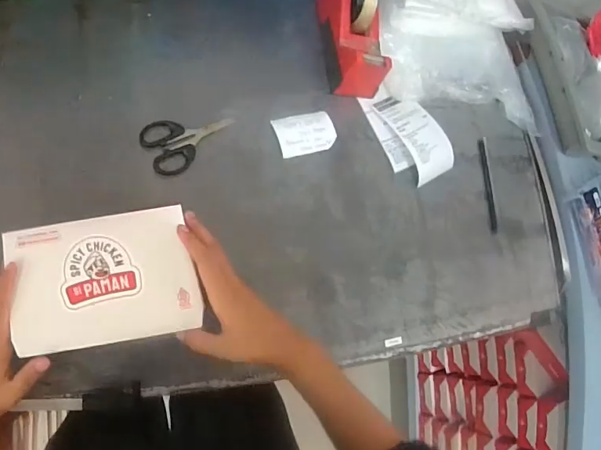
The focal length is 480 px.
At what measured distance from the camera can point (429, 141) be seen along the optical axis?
634mm

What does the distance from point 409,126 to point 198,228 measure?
1.112 ft

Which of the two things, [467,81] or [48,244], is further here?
[467,81]

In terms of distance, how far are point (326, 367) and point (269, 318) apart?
68mm

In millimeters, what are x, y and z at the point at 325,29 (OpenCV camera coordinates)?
(50, -261, 622)

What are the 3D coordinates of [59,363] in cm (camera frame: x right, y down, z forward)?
(-24.5, 14.6, 43.9)

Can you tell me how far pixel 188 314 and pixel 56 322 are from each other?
0.386ft

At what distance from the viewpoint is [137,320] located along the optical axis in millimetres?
395

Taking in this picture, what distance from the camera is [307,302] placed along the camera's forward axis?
0.54 metres

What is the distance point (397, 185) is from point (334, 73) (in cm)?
16.2

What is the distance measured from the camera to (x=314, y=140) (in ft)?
1.95

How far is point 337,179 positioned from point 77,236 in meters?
0.32

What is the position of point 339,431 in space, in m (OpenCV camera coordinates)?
(0.045, 0.179, 0.404)

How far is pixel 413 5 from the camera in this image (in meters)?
0.63

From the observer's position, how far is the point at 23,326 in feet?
1.19

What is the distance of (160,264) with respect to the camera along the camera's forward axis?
42.3 cm

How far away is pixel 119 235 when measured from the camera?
421mm

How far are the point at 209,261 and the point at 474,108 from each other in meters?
0.50

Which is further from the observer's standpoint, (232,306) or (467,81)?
(467,81)

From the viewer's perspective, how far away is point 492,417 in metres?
1.01

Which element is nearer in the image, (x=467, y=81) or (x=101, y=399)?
(x=101, y=399)
